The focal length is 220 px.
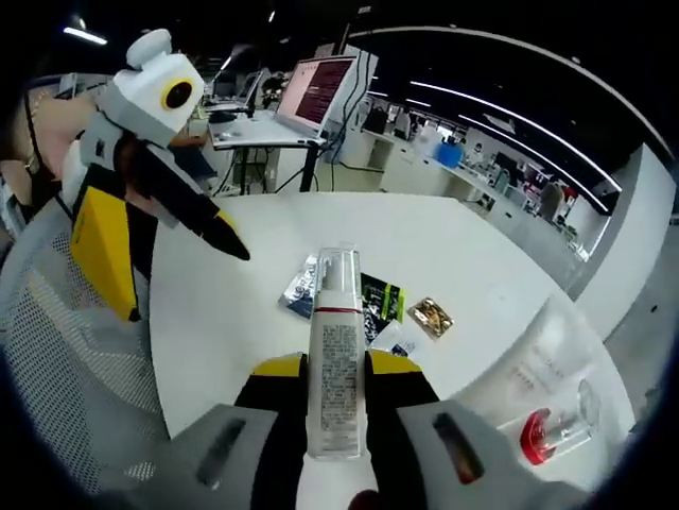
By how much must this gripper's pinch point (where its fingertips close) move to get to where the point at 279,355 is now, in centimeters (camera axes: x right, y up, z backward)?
(-7.2, -5.0, -8.2)

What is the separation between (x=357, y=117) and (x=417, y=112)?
231.9cm

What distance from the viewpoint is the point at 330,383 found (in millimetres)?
92

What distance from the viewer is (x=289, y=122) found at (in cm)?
57.1

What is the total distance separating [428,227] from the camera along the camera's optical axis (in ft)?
1.887

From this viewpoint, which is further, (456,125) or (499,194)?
(456,125)

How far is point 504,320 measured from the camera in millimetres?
339

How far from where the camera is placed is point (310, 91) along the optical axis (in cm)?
49.5

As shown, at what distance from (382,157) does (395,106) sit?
2251 mm

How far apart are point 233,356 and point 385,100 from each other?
5813 millimetres

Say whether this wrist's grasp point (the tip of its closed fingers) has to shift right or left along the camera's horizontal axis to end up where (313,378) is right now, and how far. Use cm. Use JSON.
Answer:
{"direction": "left", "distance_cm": 2.3}

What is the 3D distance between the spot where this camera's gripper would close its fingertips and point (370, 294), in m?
0.187

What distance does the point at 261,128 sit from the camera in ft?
1.668

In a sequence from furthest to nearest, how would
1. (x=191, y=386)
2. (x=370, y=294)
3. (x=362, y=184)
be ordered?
(x=362, y=184), (x=370, y=294), (x=191, y=386)

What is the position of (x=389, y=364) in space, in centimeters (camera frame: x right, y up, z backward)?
(2.3, -5.0, -8.9)

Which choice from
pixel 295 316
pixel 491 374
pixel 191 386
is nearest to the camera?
pixel 491 374

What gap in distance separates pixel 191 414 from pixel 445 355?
0.303 meters

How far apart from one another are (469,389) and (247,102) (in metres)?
1.521

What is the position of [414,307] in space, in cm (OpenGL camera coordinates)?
(11.5, -8.1, -31.6)

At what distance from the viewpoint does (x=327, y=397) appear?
3.48 inches

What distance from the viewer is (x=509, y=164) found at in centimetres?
336.9

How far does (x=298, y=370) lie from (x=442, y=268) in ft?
1.365

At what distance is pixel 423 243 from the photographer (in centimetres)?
49.0

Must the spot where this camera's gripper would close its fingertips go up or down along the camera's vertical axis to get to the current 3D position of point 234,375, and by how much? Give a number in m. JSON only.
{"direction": "down", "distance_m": 0.062}

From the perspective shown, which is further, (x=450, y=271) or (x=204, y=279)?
(x=450, y=271)

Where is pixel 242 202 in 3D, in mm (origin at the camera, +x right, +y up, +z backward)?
(-201, 108, -435)

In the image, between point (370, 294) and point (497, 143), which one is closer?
point (370, 294)
